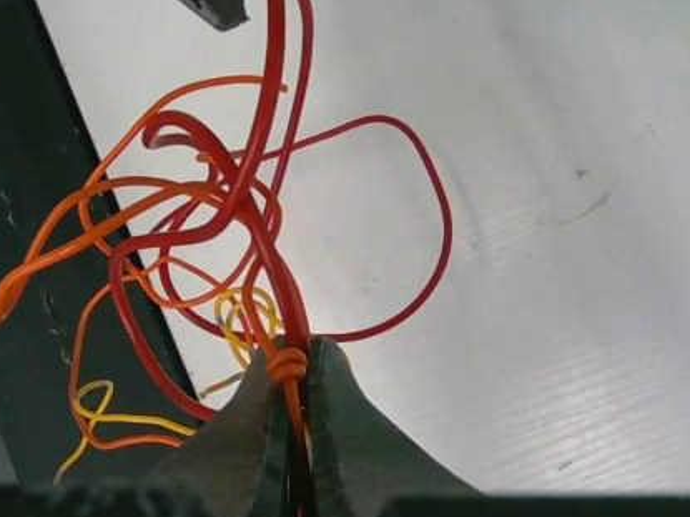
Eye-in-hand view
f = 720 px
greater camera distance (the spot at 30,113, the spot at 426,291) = spot at 30,113
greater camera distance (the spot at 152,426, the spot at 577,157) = spot at 152,426
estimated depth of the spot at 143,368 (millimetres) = 406
